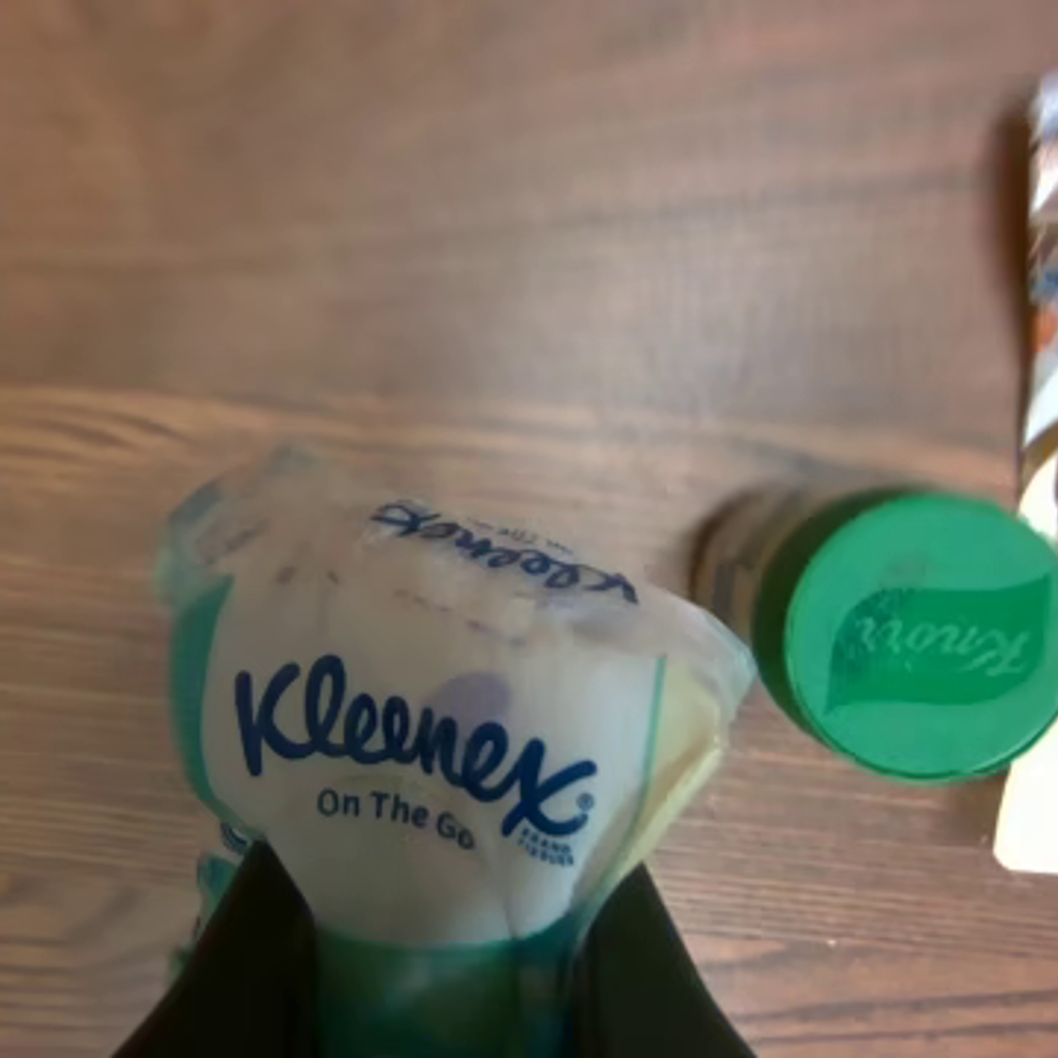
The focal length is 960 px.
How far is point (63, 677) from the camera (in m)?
0.311
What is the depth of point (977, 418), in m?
0.286
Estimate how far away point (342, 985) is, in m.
0.072
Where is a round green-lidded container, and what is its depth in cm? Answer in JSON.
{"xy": [897, 601], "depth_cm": 21.1}
